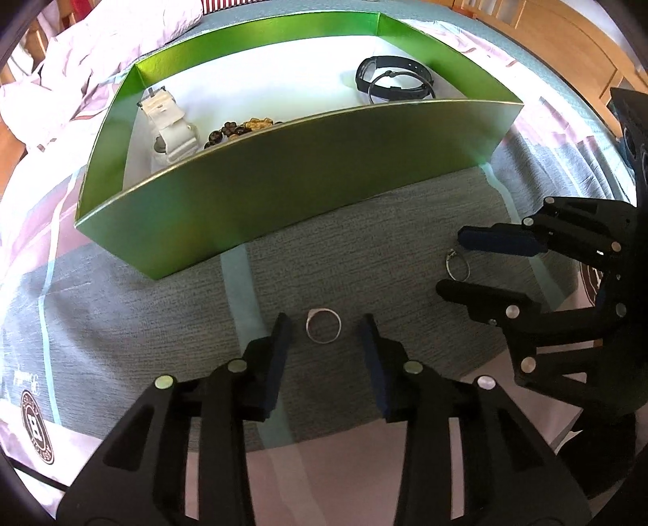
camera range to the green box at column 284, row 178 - 10.4 centimeters
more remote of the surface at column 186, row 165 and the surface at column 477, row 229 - the surface at column 477, row 229
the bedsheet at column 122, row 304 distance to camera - 11.9 centimeters
